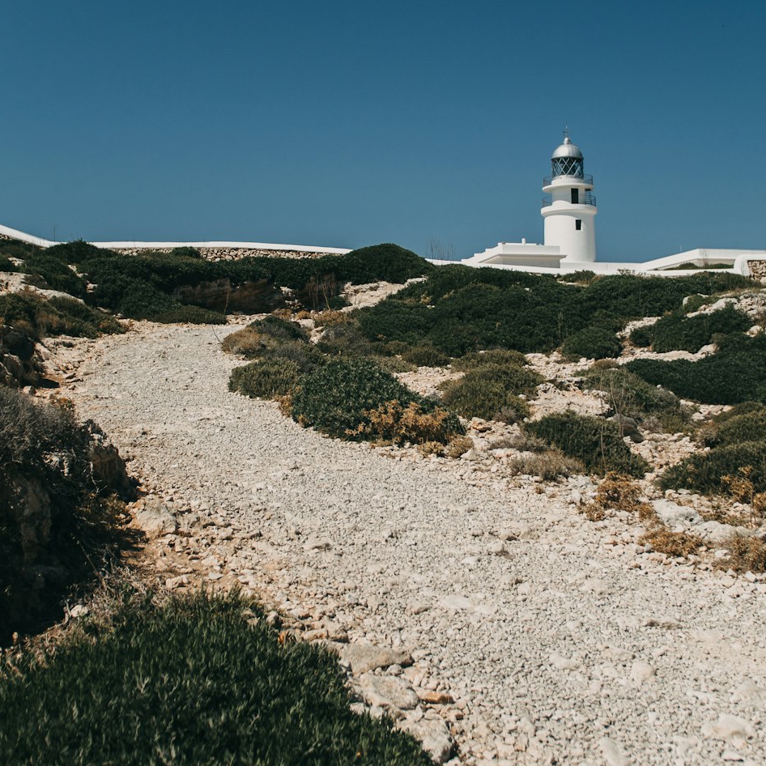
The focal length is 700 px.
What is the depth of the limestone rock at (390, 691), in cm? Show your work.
Edges: (355, 683), (416, 694)
Real size ≈ 38.6 cm
Size in the image = √((416 − 355)² + (694 − 683)²) = 62 px
Depth = focal length × real size / size in the image = 700 × 38.6 / 62 = 435.8 cm
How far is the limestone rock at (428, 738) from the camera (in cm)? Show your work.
Edges: (406, 718), (447, 761)
Real size ≈ 33.6 cm
Size in the image = √((447 − 406)² + (761 − 718)²) = 59 px
Depth = focal length × real size / size in the image = 700 × 33.6 / 59 = 398.6 cm
